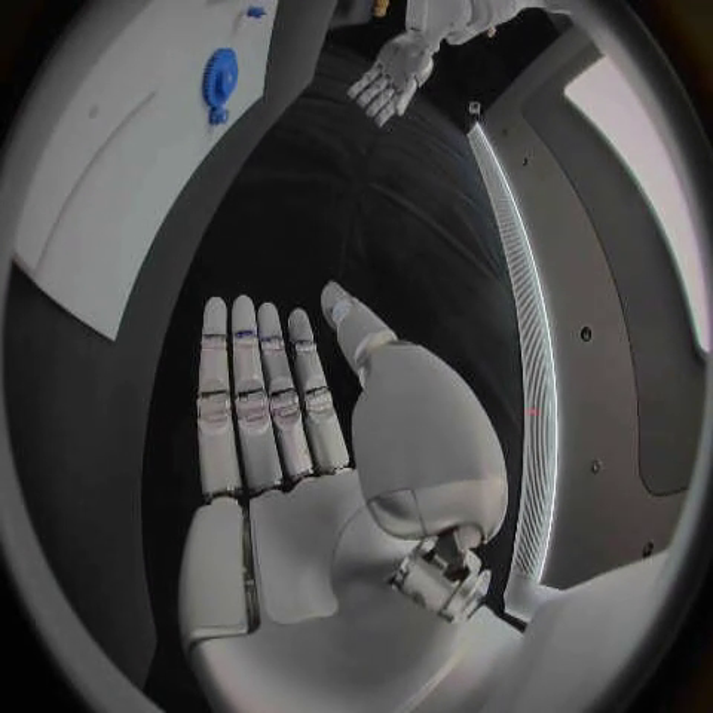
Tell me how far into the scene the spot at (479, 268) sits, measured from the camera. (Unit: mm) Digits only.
1054
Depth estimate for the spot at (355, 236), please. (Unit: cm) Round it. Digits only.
74
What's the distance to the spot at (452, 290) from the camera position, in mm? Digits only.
903
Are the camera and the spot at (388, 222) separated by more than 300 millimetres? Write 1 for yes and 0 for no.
1
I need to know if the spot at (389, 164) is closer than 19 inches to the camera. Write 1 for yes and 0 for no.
0
